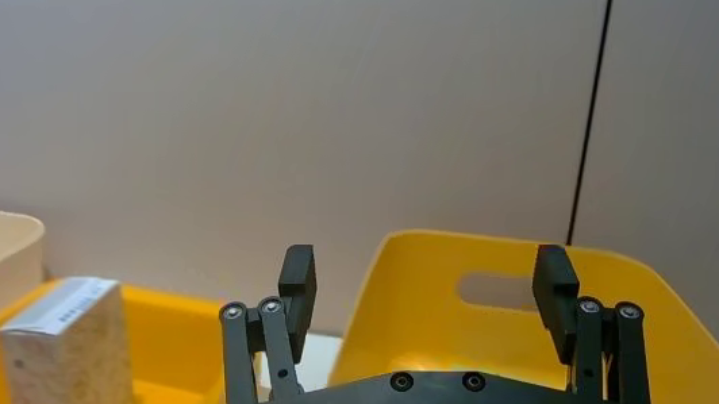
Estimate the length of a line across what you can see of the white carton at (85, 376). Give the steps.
Real size ≈ 6.9 cm
Endpoints: (12, 389), (130, 369)
Size in pixels = √((130 - 12)² + (389 - 369)²) = 120 px
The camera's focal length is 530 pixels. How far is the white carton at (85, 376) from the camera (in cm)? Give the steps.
Distance = focal length × real size / size in pixels = 530 × 6.9 / 120 = 30.5 cm
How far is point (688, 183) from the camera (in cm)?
40.3
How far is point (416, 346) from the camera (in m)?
0.436
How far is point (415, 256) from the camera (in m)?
0.418
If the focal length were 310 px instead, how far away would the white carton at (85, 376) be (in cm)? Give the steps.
Distance = focal length × real size / size in pixels = 310 × 6.9 / 120 = 17.8 cm
